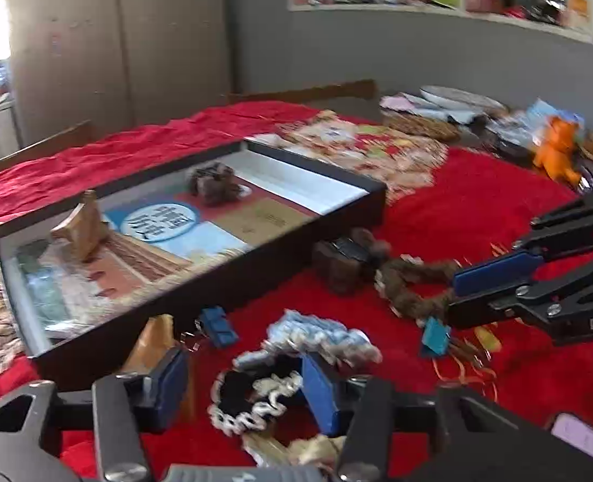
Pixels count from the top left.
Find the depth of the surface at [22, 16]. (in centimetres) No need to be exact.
About 99 cm from the camera.

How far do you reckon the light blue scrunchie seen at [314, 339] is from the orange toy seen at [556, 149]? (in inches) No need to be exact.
Estimated: 24 in.

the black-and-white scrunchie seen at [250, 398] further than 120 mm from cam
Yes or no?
yes

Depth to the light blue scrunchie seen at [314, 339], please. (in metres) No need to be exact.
0.20 m, roughly.

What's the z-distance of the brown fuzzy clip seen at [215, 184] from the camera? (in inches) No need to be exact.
The brown fuzzy clip seen at [215, 184] sits about 16 in away.

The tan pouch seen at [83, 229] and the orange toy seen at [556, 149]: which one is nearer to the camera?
The tan pouch, it seems.

